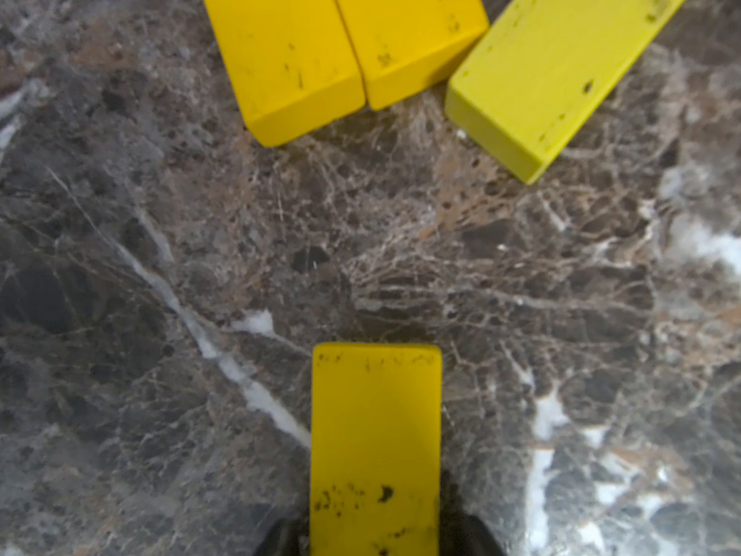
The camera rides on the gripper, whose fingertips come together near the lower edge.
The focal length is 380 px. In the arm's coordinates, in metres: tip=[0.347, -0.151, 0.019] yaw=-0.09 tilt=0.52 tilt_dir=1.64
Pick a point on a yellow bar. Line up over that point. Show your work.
Yellow bar: at (377, 429)
Where the gripper would land: (371, 532)
Gap right in the image ~ 0.002 m
Gap up in the image ~ 0.027 m
Image right, in the arm's axes = (cos(yaw), sin(yaw)) = (cos(-0.09), sin(-0.09)) = (0.996, -0.090)
Image up, in the arm's axes = (-sin(yaw), cos(yaw)) = (0.090, 0.996)
Move = gap right * image right + gap up * image up = 0.002 * (0.996, -0.090) + 0.027 * (0.090, 0.996) = (0.004, 0.027) m
Goal = tip + move = (0.347, -0.151) + (0.004, 0.027) = (0.351, -0.124) m
Distance to move = sqrt(0.004**2 + 0.027**2) = 0.027 m
Lined up to begin with (within 0.02 m)? 0.027 >= 0.02, so no
